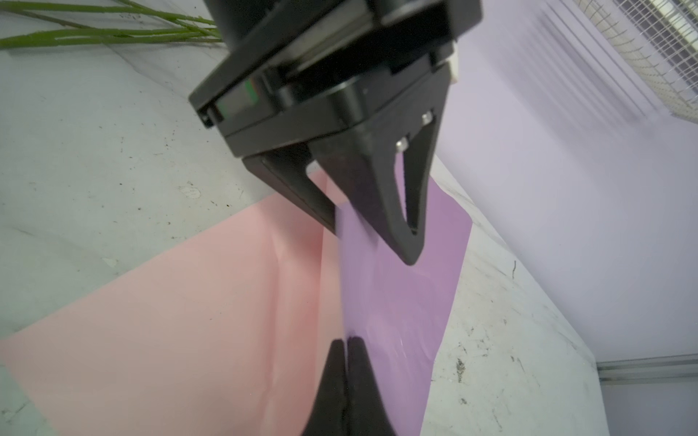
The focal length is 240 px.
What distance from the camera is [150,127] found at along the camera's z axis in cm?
24.2

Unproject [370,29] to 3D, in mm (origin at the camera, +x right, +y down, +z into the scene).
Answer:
(5, -34, 49)

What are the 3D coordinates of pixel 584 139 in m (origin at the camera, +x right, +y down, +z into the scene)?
(0.459, -0.128, 0.468)

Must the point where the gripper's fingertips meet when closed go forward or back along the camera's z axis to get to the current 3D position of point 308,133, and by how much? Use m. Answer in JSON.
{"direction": "back", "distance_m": 0.029}

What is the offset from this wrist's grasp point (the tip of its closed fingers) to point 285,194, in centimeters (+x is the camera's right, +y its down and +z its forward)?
(-2.4, -5.7, 1.0)

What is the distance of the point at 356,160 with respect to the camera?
0.065 m

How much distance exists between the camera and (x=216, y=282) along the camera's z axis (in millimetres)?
210

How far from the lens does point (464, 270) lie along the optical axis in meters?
0.434

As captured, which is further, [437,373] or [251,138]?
[437,373]

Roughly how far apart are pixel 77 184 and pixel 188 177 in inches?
2.94

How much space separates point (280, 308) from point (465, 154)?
0.545 meters

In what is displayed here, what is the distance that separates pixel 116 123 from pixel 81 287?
0.142 metres

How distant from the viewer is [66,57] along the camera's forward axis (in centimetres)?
22.9

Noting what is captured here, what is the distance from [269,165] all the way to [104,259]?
175mm

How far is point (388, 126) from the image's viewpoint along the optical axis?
0.065 metres

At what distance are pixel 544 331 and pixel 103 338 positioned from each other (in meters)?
0.664

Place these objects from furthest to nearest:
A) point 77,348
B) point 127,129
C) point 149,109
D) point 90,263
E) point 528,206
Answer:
point 528,206 → point 149,109 → point 127,129 → point 90,263 → point 77,348

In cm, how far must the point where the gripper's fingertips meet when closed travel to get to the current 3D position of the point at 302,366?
14.9

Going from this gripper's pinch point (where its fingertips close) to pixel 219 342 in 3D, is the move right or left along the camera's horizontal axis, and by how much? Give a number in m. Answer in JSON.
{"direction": "left", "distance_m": 0.096}

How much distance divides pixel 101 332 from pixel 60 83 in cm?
21.0

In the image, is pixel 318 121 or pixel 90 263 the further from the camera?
pixel 90 263

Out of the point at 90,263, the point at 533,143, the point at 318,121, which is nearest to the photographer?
the point at 318,121

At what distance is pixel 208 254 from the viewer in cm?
21.7

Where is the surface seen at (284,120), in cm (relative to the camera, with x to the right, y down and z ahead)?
(-1.7, -2.3, 6.8)

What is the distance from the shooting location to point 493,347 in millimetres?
377

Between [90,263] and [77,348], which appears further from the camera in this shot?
[90,263]

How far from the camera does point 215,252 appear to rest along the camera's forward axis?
0.221m
